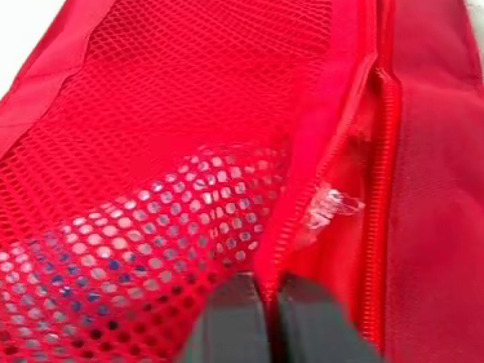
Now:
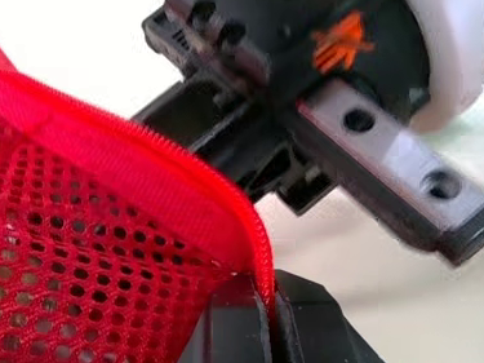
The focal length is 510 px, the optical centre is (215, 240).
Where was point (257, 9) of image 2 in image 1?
out of view
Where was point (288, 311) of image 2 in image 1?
on the gripper
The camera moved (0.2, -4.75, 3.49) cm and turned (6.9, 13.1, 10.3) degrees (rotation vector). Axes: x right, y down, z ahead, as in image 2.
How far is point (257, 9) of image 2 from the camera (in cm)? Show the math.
Same point in image 1: out of view, so can't triangulate
Depth by eye ≈ 10.1 cm
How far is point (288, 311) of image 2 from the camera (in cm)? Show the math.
Same point in image 1: it moves with the camera, so can't triangulate
Depth by eye ≈ 7.8 cm
